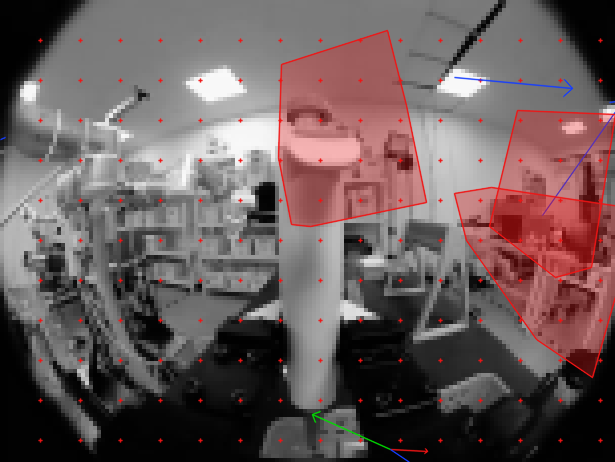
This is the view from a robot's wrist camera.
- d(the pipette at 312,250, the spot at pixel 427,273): 10 feet
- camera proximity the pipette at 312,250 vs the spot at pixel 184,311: the pipette at 312,250
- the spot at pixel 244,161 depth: 7 feet
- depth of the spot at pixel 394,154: 6 feet
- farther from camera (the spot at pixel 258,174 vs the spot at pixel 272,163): the spot at pixel 272,163
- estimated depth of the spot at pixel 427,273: 9 feet
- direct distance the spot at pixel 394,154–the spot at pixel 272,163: 5 feet
